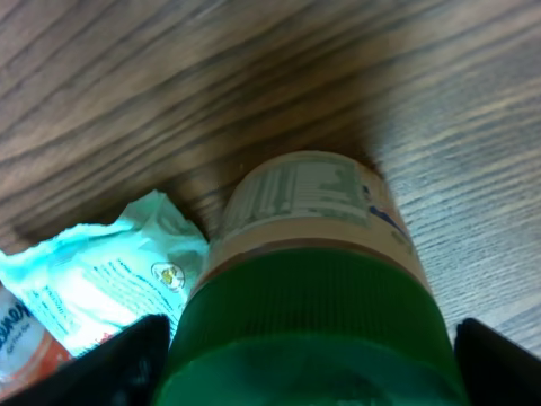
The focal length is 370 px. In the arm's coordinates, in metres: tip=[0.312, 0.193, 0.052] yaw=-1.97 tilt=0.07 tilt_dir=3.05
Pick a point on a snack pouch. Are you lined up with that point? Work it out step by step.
Snack pouch: at (109, 274)
Spot straight below the gripper: (310, 218)
Error right in the picture ≈ -0.069 m
Error up in the picture ≈ -0.004 m
Picture right, in the arm's axes = (cos(yaw), sin(yaw)) = (cos(-1.97), sin(-1.97)) = (-0.389, -0.921)
Picture up, in the arm's axes = (-sin(yaw), cos(yaw)) = (0.921, -0.389)
Move = error right × picture right + error up × picture up = -0.069 × (-0.389, -0.921) + (-0.004) × (0.921, -0.389) = (0.023, 0.065) m
Target = tip + move = (0.312, 0.193) + (0.023, 0.065) = (0.335, 0.258) m
Distance to move = √(0.023² + 0.065²) = 0.069 m
Lined up (within 0.02 m)? 0.069 ≥ 0.02, so no
